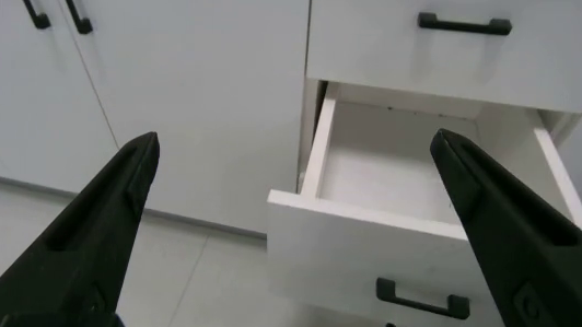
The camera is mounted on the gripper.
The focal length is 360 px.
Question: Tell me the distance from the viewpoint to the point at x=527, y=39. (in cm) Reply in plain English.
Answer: Approximately 45.1 cm.

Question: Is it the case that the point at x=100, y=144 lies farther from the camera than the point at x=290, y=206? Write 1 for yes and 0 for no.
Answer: 1

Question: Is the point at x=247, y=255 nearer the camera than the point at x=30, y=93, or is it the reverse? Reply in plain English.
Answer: Should be the point at x=30, y=93.

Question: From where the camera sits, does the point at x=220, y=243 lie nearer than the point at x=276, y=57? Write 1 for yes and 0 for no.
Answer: 0

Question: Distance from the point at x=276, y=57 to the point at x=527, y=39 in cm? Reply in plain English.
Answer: Approximately 32.1 cm.

